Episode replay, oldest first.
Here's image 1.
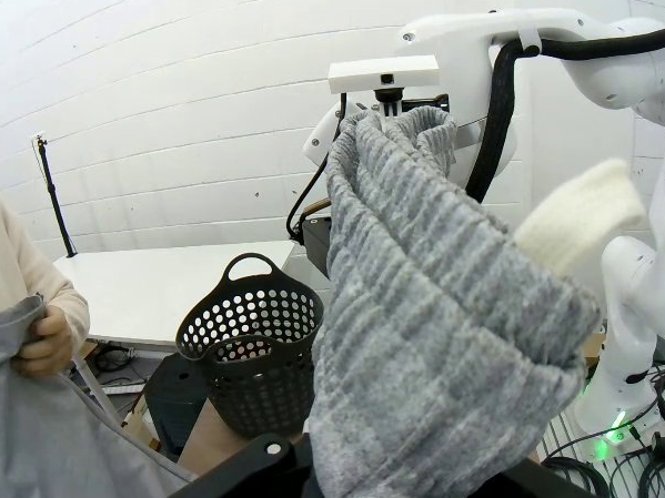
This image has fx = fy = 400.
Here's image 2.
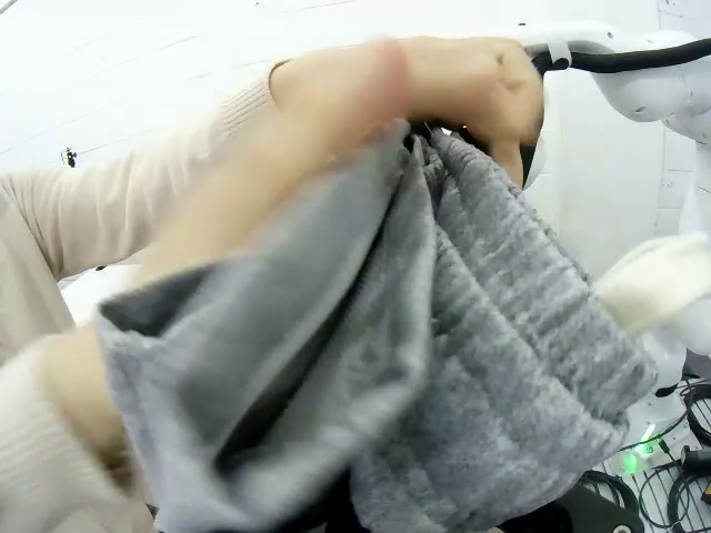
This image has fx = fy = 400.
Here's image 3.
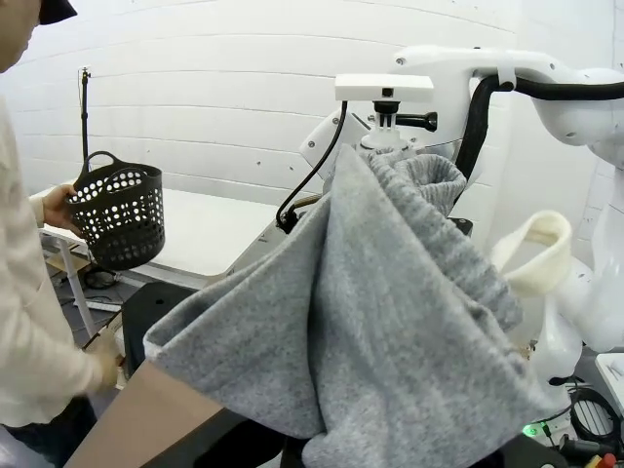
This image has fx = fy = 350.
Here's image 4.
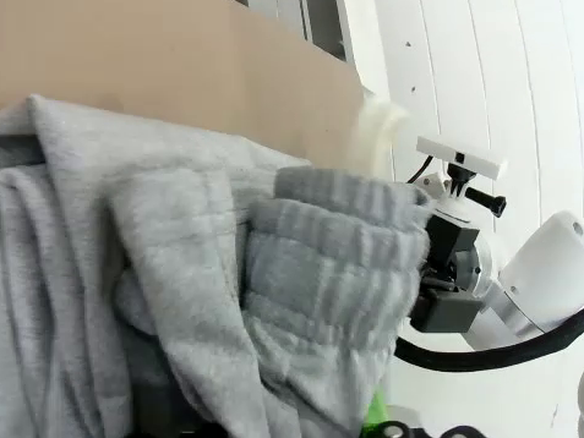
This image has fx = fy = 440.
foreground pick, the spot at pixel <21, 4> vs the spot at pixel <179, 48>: The spot at pixel <21, 4>.
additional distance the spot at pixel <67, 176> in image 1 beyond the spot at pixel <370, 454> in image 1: 1.70 m.
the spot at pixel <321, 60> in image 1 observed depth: 1.50 m.
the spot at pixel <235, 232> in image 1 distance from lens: 1.77 m.
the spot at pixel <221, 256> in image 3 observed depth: 0.97 m.
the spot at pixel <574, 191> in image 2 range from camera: 1.48 m.
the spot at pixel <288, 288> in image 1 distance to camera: 0.74 m.
